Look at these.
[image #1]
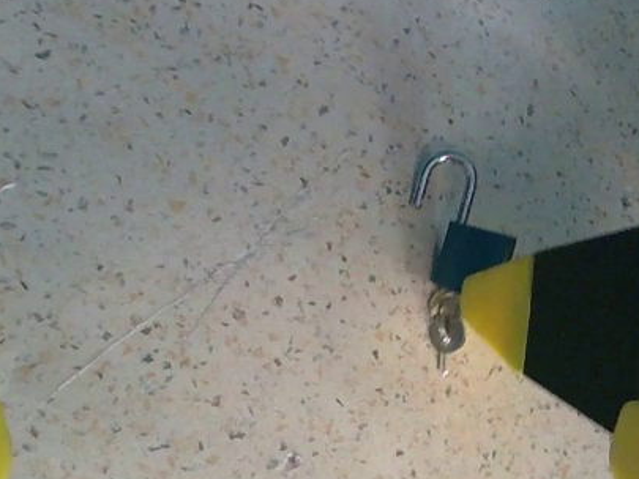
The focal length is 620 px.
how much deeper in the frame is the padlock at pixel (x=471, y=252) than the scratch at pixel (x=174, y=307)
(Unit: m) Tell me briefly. Close to 0.033 metres.
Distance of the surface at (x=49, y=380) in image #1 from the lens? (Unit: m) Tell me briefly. About 0.174 metres from the camera.
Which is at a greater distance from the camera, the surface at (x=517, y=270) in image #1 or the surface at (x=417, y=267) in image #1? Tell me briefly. The farther one is the surface at (x=417, y=267) in image #1.
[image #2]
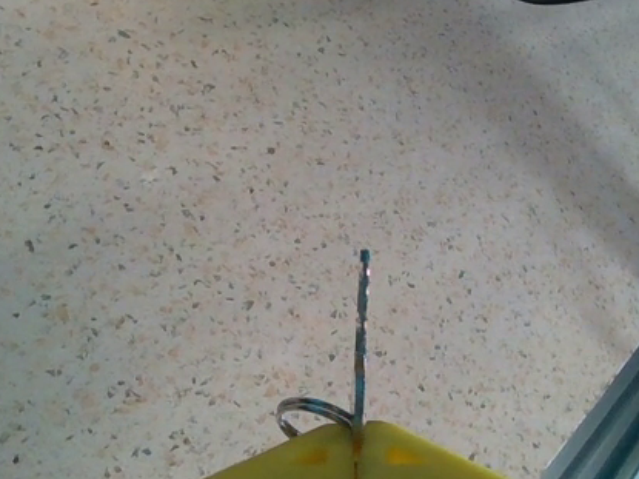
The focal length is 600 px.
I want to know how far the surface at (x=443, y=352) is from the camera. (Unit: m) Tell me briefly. 0.270 metres from the camera.
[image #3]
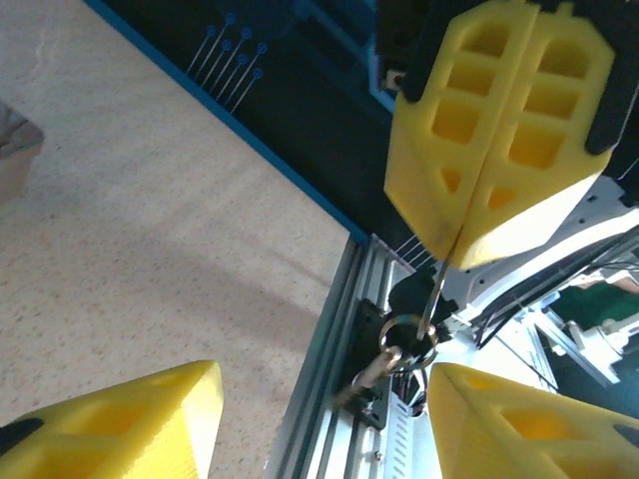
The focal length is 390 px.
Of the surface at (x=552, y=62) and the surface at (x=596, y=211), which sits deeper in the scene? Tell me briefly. The surface at (x=596, y=211) is the more distant one.
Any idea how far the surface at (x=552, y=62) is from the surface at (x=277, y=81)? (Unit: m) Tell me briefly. Just about 0.672 metres.
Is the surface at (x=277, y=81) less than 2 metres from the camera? Yep
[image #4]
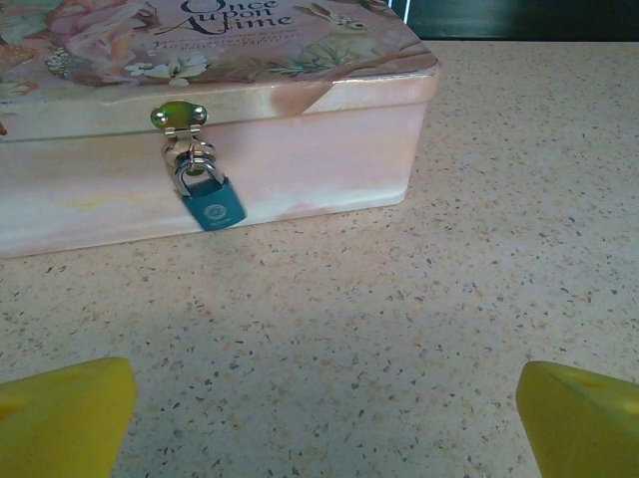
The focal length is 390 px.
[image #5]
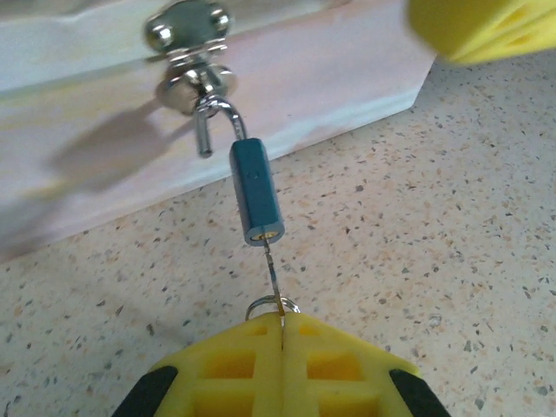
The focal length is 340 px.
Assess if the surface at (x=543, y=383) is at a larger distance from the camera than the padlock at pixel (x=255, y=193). Yep
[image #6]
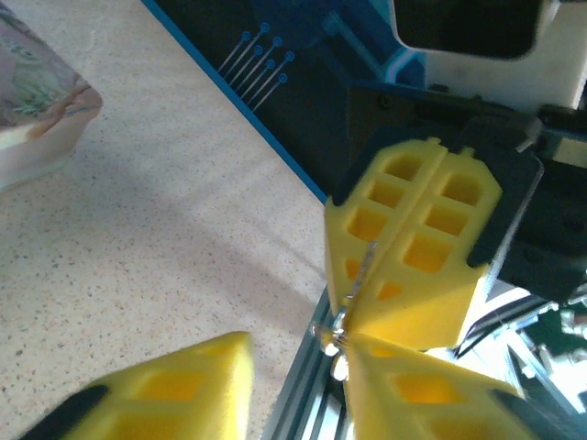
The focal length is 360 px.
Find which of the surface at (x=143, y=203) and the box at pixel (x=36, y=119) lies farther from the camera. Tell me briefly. The surface at (x=143, y=203) is the farther one.
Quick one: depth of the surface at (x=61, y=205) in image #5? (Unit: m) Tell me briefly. Close to 0.123 metres.
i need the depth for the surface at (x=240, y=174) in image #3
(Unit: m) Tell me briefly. Around 0.623 metres.
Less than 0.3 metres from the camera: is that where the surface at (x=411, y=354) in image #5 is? Yep
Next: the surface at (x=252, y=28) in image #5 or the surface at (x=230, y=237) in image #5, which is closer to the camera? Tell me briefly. The surface at (x=252, y=28) in image #5.
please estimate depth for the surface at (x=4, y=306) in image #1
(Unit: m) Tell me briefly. I'd say 0.170 metres.
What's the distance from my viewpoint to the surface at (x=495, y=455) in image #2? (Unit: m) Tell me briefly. 0.264 metres.
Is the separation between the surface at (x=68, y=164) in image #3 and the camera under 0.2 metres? Nope
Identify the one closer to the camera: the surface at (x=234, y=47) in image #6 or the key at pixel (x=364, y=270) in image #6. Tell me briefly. It's the key at pixel (x=364, y=270) in image #6.
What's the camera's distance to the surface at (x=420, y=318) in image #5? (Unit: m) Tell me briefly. Around 0.126 metres.
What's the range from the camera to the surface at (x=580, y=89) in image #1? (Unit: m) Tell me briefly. That's 0.266 metres.
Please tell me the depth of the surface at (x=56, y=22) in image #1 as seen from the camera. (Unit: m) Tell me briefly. Close to 0.178 metres.
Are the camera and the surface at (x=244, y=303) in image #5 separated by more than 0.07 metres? Yep
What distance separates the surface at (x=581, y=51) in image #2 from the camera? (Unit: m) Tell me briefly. Roughly 0.444 metres from the viewpoint.
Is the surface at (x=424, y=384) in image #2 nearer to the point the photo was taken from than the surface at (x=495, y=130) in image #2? Yep
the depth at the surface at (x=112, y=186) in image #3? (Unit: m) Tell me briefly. Close to 0.431 metres.
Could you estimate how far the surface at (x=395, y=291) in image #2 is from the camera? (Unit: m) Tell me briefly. The camera is 0.267 metres from the surface at (x=395, y=291) in image #2.
